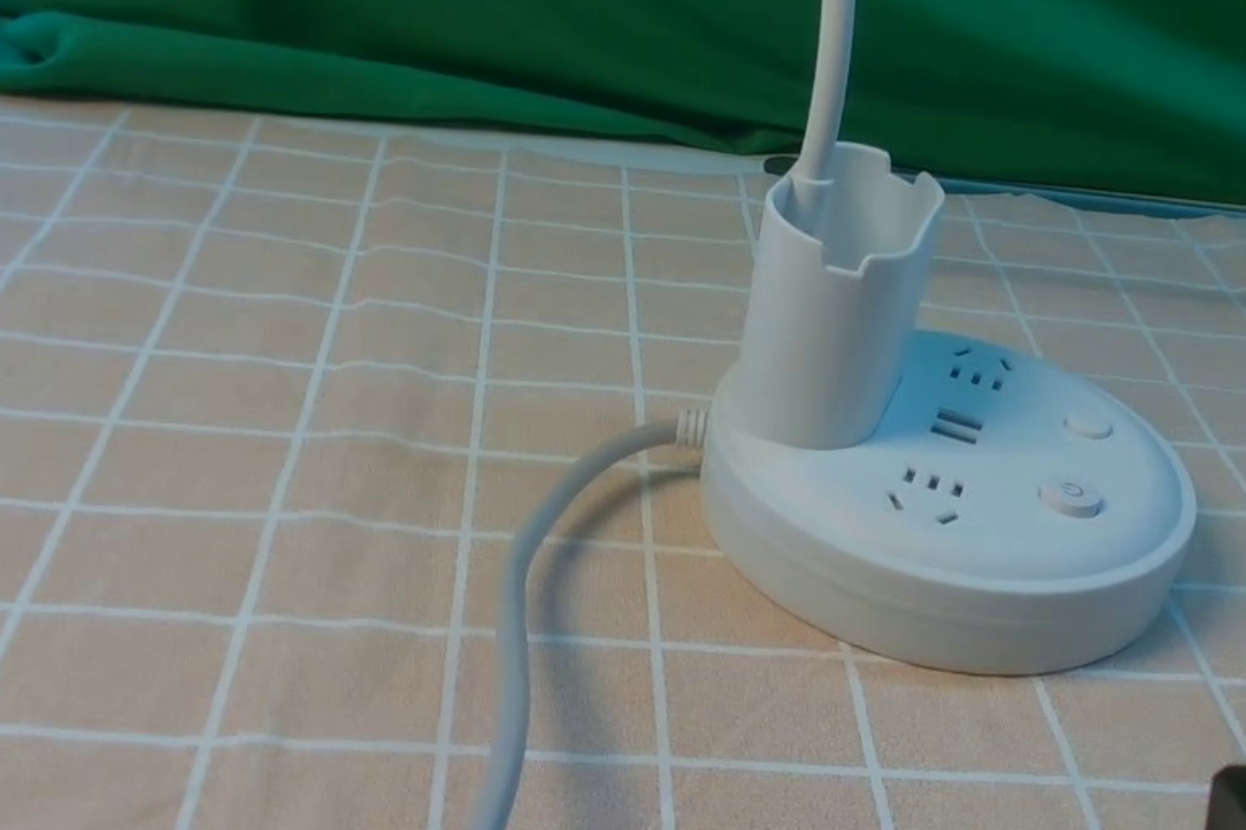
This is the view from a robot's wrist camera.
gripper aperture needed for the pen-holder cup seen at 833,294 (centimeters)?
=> approximately 4.1 cm
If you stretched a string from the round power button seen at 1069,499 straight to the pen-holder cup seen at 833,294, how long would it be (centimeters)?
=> approximately 8.0 cm
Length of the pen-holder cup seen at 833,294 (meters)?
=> approximately 0.076 m
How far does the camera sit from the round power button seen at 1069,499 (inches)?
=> approximately 14.4 in
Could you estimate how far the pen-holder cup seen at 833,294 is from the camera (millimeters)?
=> approximately 342 mm
